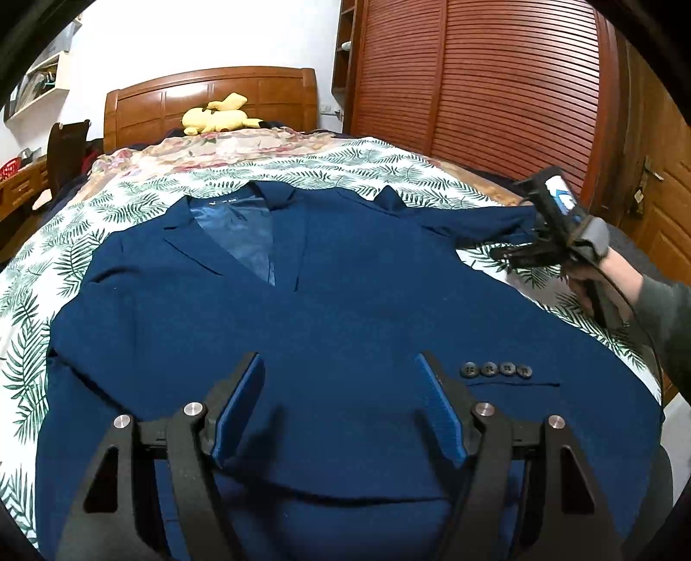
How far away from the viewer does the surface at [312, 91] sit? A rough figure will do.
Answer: About 140 centimeters.
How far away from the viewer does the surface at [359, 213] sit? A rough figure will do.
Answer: About 38 centimeters.
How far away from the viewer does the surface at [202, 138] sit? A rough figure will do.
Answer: About 102 centimeters.
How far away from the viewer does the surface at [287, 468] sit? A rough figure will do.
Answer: About 11 centimeters.
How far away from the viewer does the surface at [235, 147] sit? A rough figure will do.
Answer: About 100 centimeters.
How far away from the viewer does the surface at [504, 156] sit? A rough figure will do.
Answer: About 66 centimeters.
